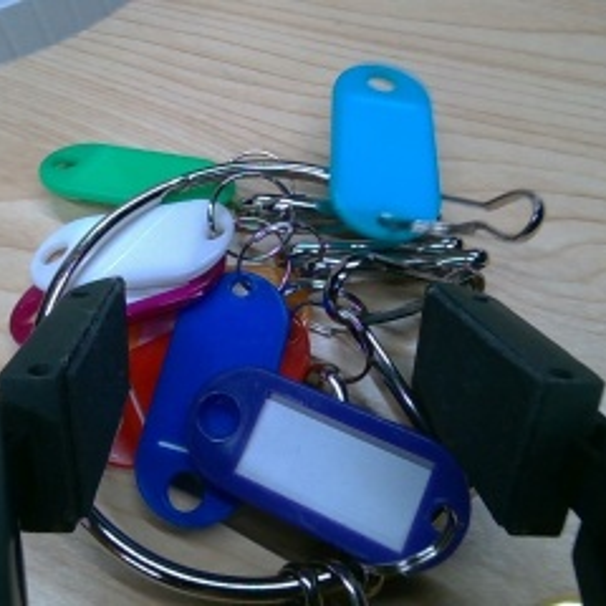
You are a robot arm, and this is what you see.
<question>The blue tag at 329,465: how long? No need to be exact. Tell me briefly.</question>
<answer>around 48 millimeters</answer>
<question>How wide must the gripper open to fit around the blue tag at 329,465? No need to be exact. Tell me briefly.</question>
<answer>21 millimeters wide.</answer>
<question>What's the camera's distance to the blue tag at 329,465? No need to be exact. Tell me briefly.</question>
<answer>About 91 millimeters from the camera.</answer>
